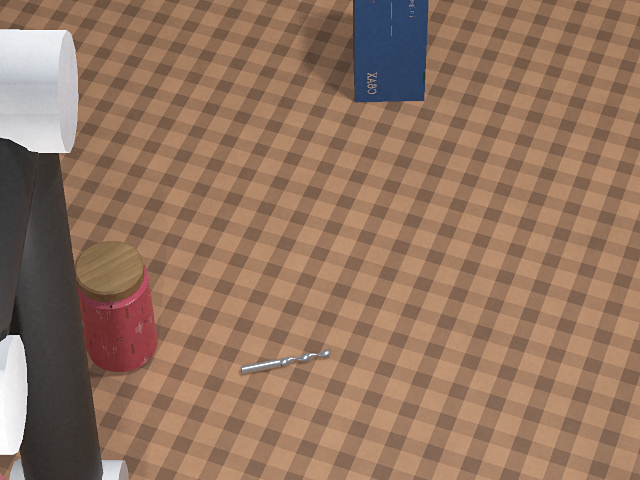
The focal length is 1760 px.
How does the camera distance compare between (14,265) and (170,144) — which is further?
(170,144)

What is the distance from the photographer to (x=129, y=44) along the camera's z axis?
1967 millimetres

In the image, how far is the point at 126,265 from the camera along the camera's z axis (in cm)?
160.4

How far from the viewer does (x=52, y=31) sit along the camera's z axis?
1.157 meters

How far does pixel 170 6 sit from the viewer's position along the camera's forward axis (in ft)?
6.581

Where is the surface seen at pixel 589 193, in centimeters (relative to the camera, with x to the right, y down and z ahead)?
(27.9, -4.8, 181.6)

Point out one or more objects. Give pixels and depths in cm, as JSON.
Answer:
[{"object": "jar", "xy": [116, 306], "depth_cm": 159.8}]

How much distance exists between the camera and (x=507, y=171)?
1.837 metres

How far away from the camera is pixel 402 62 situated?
1858 mm

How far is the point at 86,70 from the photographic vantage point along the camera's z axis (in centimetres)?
194.2

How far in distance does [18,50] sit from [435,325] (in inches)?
26.90

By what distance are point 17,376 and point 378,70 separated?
768 mm

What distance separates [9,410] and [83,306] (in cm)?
44.0

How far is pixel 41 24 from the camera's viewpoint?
1.990m

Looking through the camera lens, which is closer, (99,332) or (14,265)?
(14,265)

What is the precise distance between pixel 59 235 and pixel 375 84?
71.3cm

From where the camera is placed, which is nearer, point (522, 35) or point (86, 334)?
point (86, 334)

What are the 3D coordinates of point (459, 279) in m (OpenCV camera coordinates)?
(0.139, 0.039, 1.746)
